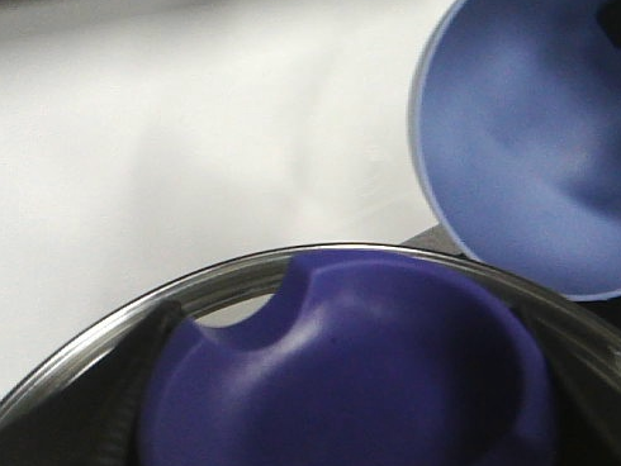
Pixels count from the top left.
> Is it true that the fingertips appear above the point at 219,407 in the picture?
Yes.
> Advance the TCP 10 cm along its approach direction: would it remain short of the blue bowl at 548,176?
Yes.
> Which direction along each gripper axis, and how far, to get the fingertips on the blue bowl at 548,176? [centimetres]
You'd move 10.7 cm to the right, 4.3 cm down and 19.9 cm forward.
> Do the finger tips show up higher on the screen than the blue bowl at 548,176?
No.
